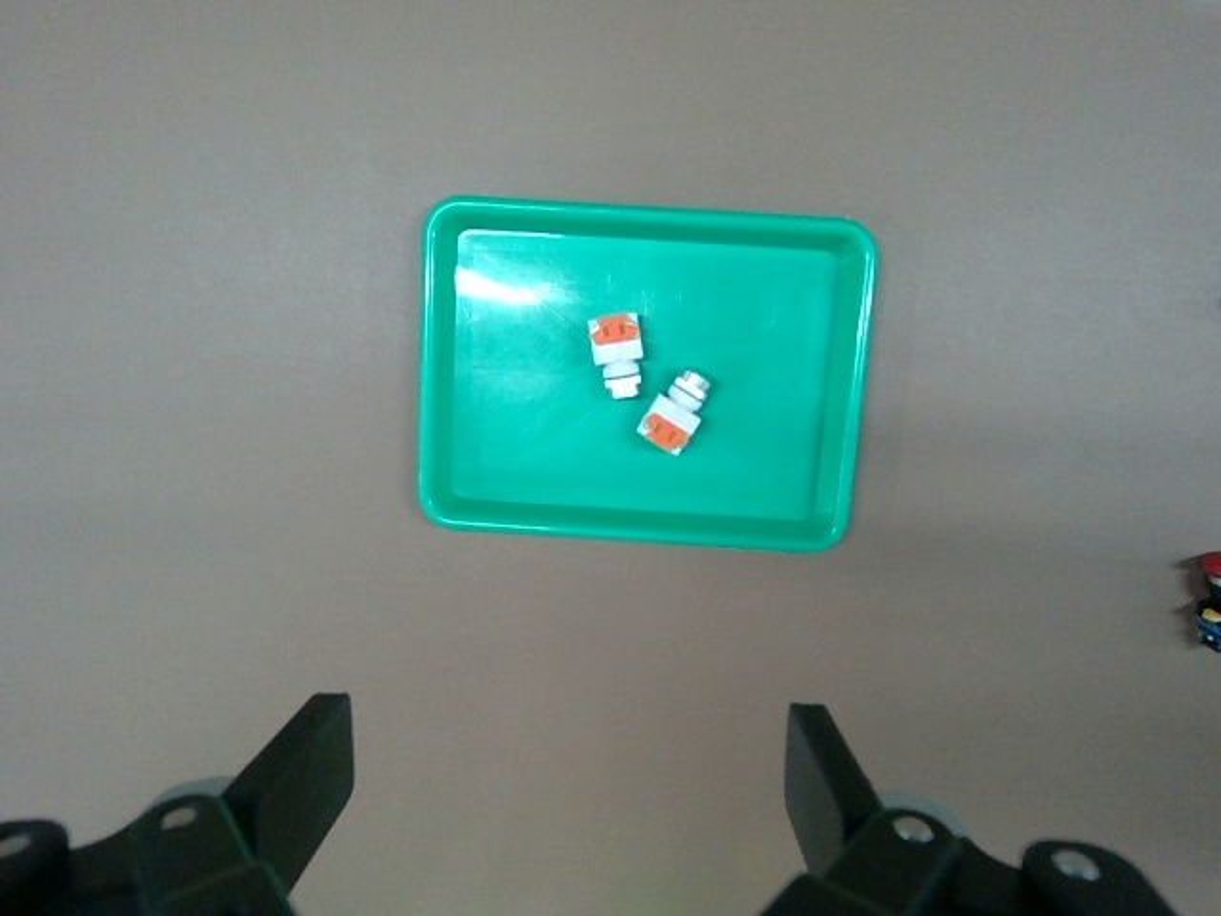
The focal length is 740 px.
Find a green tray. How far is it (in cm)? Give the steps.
Location: (752, 300)
Endpoints: (422, 362), (860, 387)
Apparent size = √((860 - 422)² + (387 - 362)²) = 439 px
Physical size ≈ 33.3 cm
Distance from the camera = focal length × physical size / apparent size = 740 × 33.3 / 439 = 56.1 cm
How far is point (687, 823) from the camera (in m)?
0.648
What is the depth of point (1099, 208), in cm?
55.8
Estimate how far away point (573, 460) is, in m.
0.597
